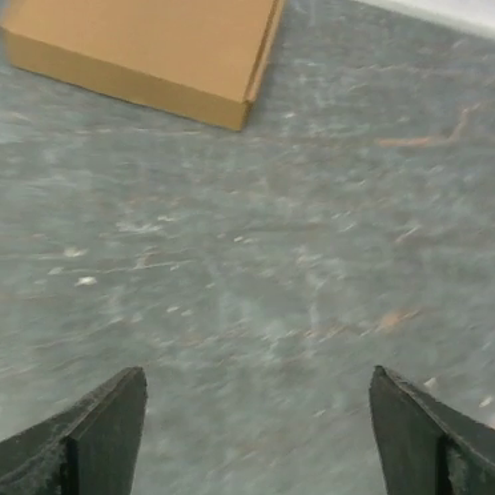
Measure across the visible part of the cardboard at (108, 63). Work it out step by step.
Real size ≈ 20.4 cm
Endpoints: (13, 63), (265, 63)
Apparent size = 265 − 13 = 252 px
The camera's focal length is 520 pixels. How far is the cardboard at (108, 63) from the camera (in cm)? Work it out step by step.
Distance from the camera = focal length × real size / apparent size = 520 × 20.4 / 252 = 42.1 cm
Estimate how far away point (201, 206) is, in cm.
40.9
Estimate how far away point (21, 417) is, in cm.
33.7
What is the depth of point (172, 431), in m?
0.351
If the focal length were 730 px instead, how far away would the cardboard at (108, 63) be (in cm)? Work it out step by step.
Distance from the camera = focal length × real size / apparent size = 730 × 20.4 / 252 = 59.1 cm
